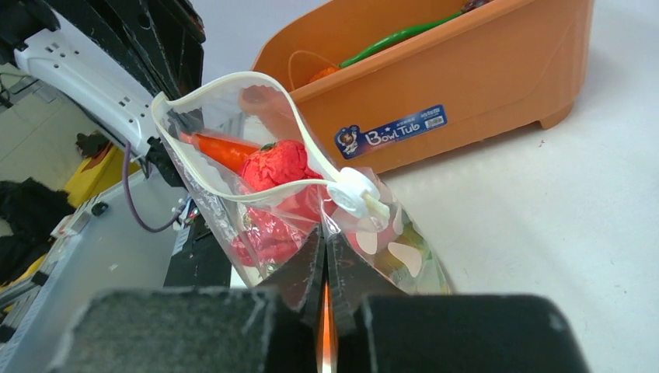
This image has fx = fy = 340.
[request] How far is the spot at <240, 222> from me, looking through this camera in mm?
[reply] 183 mm
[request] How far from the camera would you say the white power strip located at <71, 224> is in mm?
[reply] 815 mm
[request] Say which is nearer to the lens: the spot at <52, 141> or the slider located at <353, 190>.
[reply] the slider located at <353, 190>
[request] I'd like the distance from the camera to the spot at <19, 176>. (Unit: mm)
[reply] 2488 mm
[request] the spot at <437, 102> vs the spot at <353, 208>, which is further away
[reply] the spot at <437, 102>
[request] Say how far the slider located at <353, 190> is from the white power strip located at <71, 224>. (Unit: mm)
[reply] 942 mm
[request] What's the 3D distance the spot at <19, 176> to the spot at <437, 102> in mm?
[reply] 3251 mm
